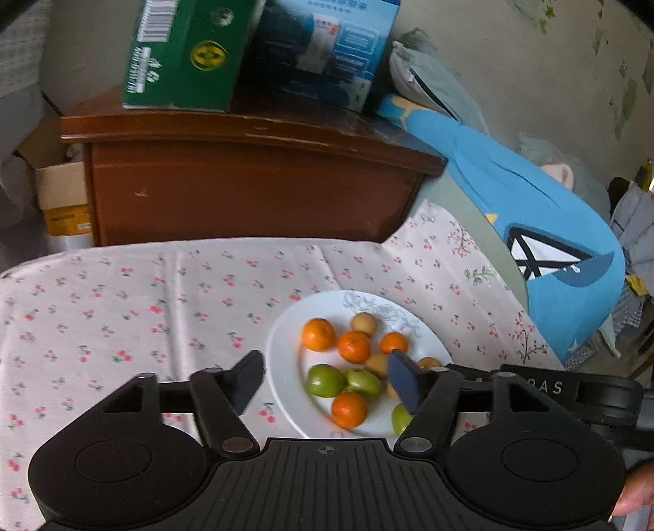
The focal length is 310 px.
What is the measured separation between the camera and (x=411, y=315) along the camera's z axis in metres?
0.351

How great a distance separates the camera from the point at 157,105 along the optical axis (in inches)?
8.74

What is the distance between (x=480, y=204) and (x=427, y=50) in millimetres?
463

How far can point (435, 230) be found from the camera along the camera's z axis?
1.343ft

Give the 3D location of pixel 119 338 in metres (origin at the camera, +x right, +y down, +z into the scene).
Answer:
(-0.192, 0.052, 0.230)

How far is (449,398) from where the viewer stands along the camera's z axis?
80mm

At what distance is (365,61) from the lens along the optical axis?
1.394 feet

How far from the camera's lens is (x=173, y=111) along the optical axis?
0.229m

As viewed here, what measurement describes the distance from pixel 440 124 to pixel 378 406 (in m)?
0.403

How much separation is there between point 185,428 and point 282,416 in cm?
8.0

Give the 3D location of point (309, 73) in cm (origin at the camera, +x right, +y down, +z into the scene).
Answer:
(-3.3, -36.9, 44.7)

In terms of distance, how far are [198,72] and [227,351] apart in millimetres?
264

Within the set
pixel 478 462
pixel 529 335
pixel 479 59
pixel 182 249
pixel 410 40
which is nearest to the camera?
pixel 478 462

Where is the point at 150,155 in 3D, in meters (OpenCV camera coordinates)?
(-0.184, -0.133, 0.257)

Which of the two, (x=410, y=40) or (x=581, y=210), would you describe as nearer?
(x=581, y=210)

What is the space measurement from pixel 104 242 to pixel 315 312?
0.277 metres

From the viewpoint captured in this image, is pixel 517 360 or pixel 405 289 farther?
pixel 405 289

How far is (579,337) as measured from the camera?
0.810 ft

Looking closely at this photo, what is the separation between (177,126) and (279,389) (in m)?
0.259

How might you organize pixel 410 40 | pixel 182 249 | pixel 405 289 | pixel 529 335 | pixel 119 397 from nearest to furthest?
pixel 119 397 < pixel 529 335 < pixel 182 249 < pixel 405 289 < pixel 410 40

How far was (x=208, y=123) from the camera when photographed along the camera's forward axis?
250mm

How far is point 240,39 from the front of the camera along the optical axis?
8.03 inches
